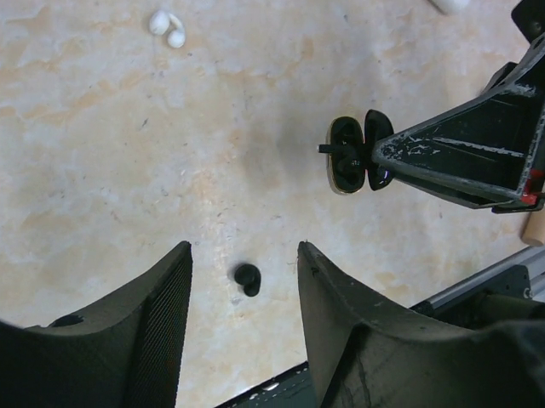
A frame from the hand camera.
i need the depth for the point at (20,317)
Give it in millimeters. 224 millimeters
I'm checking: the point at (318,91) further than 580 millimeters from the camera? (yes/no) no
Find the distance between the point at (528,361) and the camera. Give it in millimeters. 36 millimeters
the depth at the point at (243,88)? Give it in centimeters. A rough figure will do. 30 centimeters
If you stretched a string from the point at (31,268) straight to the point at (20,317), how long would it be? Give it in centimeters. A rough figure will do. 3 centimeters
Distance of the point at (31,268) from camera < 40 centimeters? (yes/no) yes
